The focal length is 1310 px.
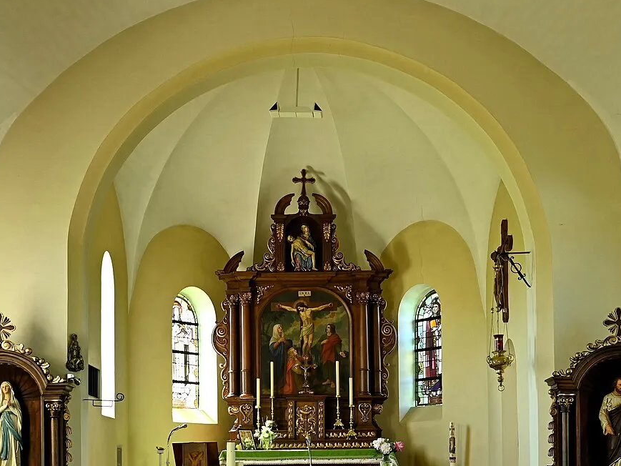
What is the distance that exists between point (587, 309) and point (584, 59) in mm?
2442

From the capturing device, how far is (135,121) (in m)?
13.7

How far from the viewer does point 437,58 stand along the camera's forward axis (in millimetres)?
13564

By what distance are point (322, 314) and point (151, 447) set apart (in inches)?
127

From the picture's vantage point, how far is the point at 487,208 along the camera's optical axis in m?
18.2

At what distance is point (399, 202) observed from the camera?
1990cm

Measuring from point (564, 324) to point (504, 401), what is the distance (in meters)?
5.19

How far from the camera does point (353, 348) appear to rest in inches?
767

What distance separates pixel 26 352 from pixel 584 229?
18.3 feet

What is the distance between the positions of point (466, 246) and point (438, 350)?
66.9 inches

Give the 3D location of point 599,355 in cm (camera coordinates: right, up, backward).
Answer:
(270, -114, -1219)

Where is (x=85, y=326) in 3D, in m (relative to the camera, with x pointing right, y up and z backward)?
(-2.42, -1.01, -14.04)

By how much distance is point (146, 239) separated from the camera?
19.4 metres

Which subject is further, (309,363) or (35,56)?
(309,363)

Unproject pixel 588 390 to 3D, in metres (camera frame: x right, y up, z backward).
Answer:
(2.65, -1.50, -12.45)

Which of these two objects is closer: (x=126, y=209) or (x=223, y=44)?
(x=223, y=44)

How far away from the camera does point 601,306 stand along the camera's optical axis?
504 inches

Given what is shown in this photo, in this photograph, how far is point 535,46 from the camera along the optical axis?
43.2 feet

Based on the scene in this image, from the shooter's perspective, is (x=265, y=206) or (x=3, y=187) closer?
(x=3, y=187)

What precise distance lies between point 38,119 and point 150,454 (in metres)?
7.28

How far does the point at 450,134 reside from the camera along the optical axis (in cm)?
1785
